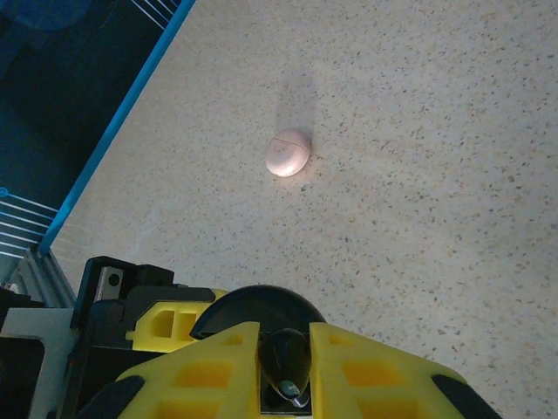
- deeper of the spot at 527,125 and the spot at 84,358: the spot at 527,125
- the spot at 153,319 depth from viewpoint: 5.4 inches
- the spot at 218,105 to the spot at 233,372 depth separation: 15.8 inches
- the spot at 166,302 depth: 5.5 inches
- the spot at 397,290 z distance from camera: 9.7 inches
- d(the spot at 233,372, the spot at 527,125): 10.5 inches
- distance between the spot at 153,319 and the spot at 166,302: 0.3 inches
